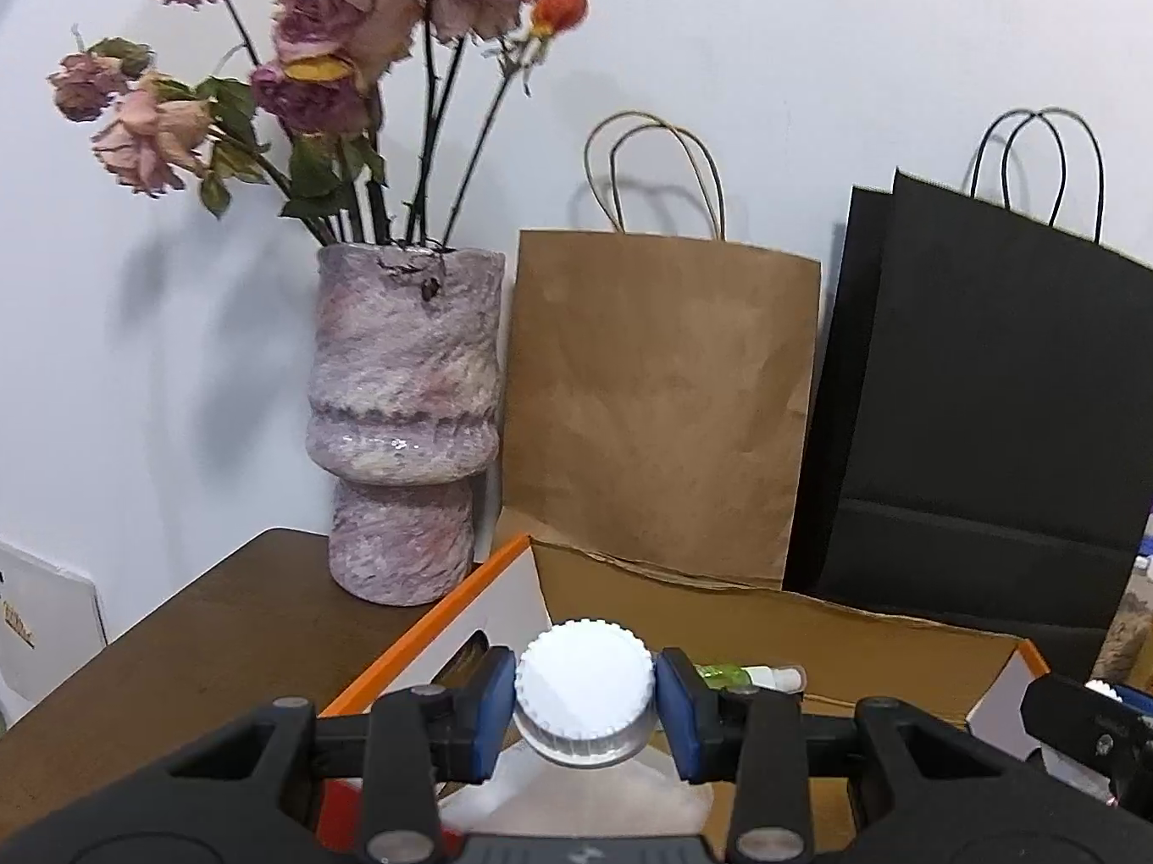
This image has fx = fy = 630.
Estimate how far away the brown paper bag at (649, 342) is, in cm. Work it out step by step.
Real span ≈ 20.4 cm
Endpoints: (512, 326), (812, 362)
Apparent span = √((812 − 512)² + (362 − 326)²) = 302 px
Distance = focal length × real span ÷ apparent span = 630 × 20.4 ÷ 302 = 42.6 cm
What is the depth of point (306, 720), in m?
0.09
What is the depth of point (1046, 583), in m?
0.35
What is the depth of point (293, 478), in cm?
53.4
